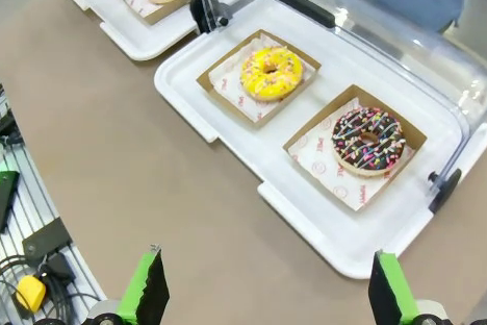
**In a right-to-left scan of the image, is the sprinkled donut @ (367,139) met after or before the midpoint?**
before

**Which direction, as seen by the camera, would carry the yellow donut @ (273,70) toward the sprinkled donut @ (367,139) rather than away from it: right or left?**
right

